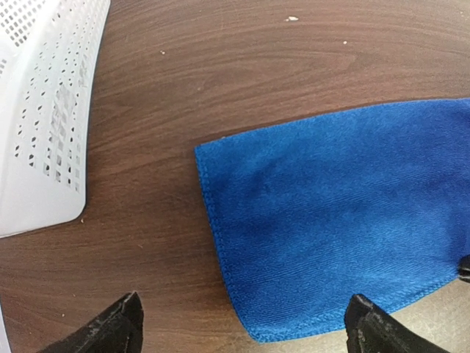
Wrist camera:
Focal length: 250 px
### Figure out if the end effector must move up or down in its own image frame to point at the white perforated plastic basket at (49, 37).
up

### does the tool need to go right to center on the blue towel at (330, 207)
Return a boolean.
true

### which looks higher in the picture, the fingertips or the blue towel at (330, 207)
the blue towel at (330, 207)

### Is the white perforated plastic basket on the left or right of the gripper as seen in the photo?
left

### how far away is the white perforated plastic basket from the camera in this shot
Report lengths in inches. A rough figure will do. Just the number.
4

